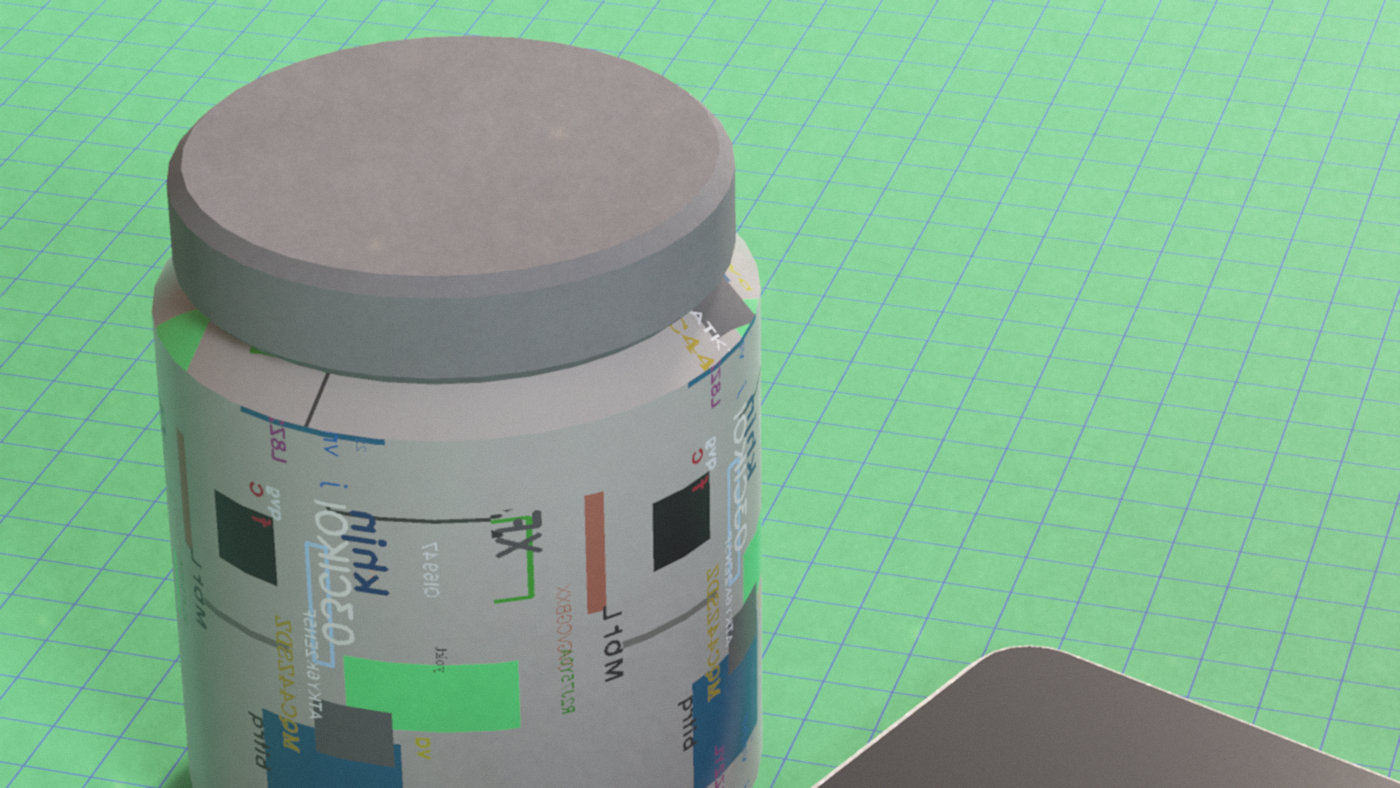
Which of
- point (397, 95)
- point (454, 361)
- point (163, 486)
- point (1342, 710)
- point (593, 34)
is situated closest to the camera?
point (454, 361)

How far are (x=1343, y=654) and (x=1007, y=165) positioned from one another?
16.2 centimetres

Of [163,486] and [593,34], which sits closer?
[163,486]

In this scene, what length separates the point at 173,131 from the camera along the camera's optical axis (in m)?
0.78

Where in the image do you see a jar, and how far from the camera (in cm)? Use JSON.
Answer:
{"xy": [462, 426], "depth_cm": 53.2}

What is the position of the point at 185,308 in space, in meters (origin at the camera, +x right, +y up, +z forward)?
(-0.065, 0.011, 0.554)

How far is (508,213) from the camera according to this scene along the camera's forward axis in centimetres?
54.0

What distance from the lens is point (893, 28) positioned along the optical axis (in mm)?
816

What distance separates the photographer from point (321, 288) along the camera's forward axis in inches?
20.78

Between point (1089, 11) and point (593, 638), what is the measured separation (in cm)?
30.3

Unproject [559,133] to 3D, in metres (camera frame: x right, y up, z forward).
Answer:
(-0.018, 0.033, 0.559)

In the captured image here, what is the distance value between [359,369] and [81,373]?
0.18m

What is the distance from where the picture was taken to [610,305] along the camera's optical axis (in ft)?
1.75

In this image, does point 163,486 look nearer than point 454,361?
No

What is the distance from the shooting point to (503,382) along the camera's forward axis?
534mm

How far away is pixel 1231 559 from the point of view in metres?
0.65

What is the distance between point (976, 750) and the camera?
1.952 feet

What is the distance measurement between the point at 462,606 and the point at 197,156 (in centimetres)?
6.7
